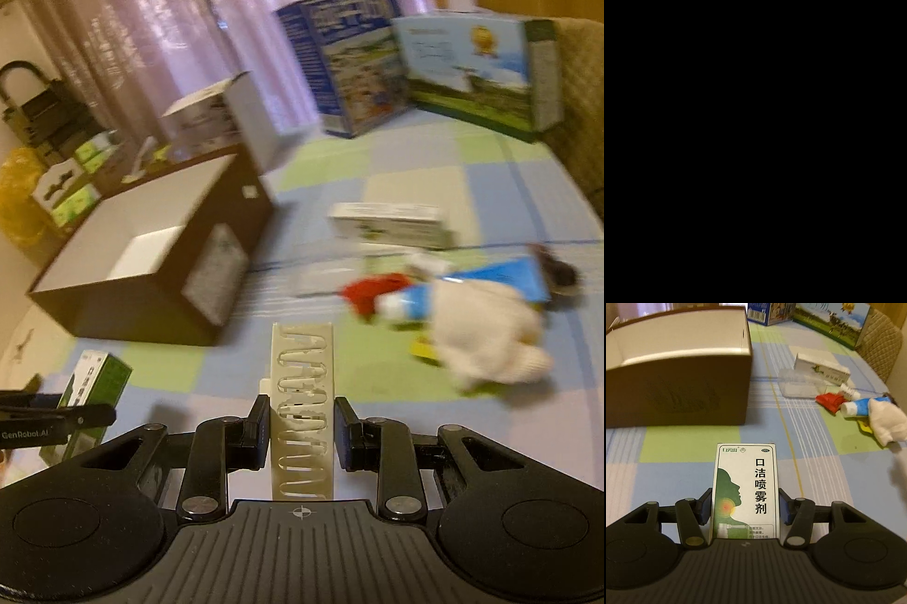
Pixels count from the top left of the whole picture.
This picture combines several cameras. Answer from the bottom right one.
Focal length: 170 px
Judging by eye, the upright throat-spray carton at pixel (745, 488) is 13.4 cm from the camera.
Judging by eye, the surface at (751, 423) is 25.5 cm from the camera.
Judging by eye, the open brown cardboard box at pixel (662, 395) is 18.1 cm from the camera.
Judging by eye, the surface at (804, 520) is 7.8 cm from the camera.
Judging by eye, the surface at (716, 338) is 32.7 cm from the camera.
Judging by eye, the surface at (637, 438) is 21.7 cm from the camera.
The camera is separated from the surface at (814, 413) by 28.3 cm.
